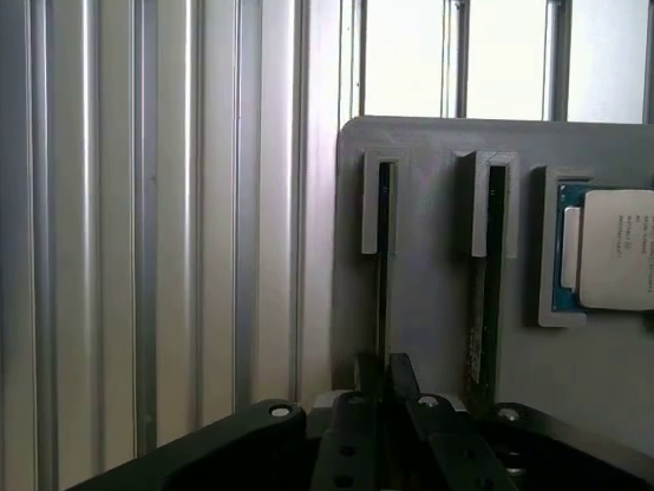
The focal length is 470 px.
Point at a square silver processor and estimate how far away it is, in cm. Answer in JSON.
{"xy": [634, 229], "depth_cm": 16.0}
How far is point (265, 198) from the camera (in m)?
0.183
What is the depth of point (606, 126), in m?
0.173
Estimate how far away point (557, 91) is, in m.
0.182
